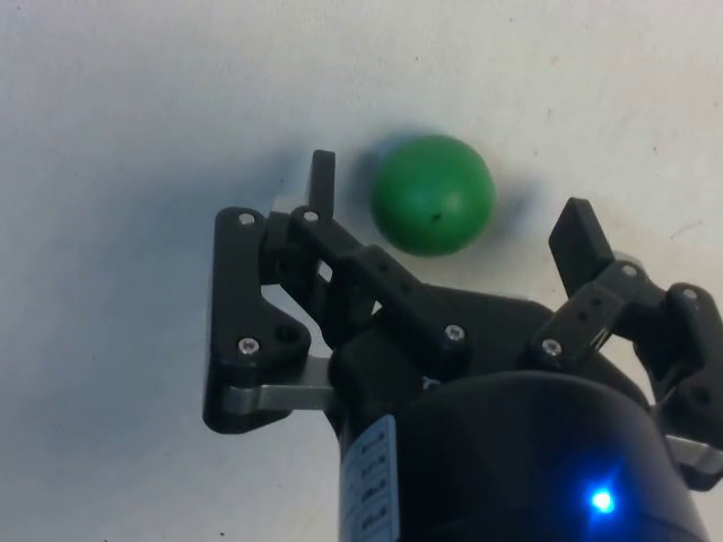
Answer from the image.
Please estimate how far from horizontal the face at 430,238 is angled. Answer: About 14 degrees
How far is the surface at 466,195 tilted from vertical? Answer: About 58 degrees
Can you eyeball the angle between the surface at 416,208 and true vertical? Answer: About 68 degrees
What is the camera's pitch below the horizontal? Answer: About 54 degrees
